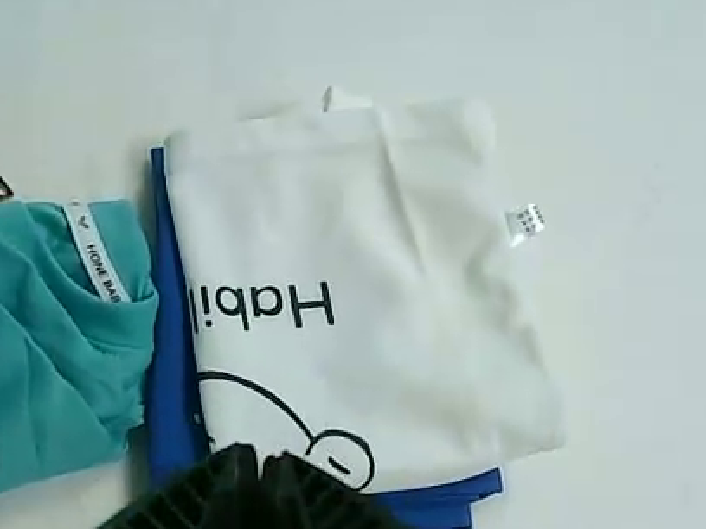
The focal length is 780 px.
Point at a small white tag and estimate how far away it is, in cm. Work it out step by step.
Location: (104, 275)
Opposite edges: (72, 203), (115, 301)
Size in the image = √((115 − 72)² + (301 − 203)²) = 107 px
Real size ≈ 4.5 cm
Depth = focal length × real size ÷ size in the image = 780 × 4.5 ÷ 107 = 32.8 cm
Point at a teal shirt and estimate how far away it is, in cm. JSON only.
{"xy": [54, 353], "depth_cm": 29.2}
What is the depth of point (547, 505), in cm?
34.7
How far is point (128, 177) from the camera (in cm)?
35.1
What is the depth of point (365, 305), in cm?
31.8
